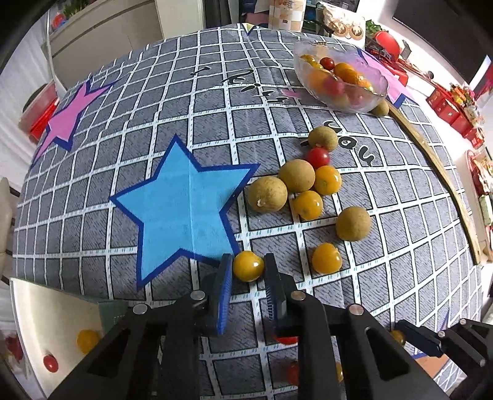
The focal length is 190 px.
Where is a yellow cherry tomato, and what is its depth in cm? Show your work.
Position in the image: (248, 265)
Endpoints: (248, 250), (248, 282)
Size in pixels = 282 - 250 = 32 px
Actual size ≈ 2.0 cm
Distance from the camera = focal length · actual size / size in pixels = 190 · 2.0 / 32 = 11.9 cm
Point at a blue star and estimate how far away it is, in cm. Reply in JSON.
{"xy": [185, 209], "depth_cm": 14.0}
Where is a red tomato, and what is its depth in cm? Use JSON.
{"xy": [318, 157], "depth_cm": 14.1}
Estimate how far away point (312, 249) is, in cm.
13.2
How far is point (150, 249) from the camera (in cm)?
12.9
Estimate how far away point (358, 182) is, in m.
0.152
